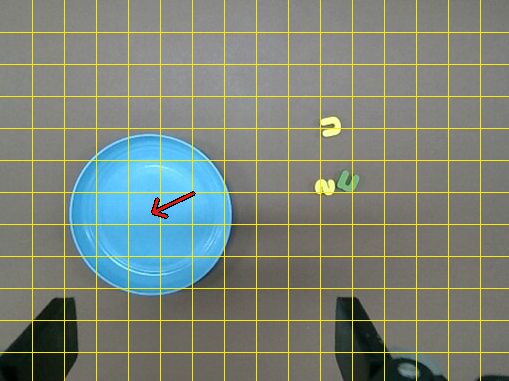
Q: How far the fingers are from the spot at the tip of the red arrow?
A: 40.3 cm
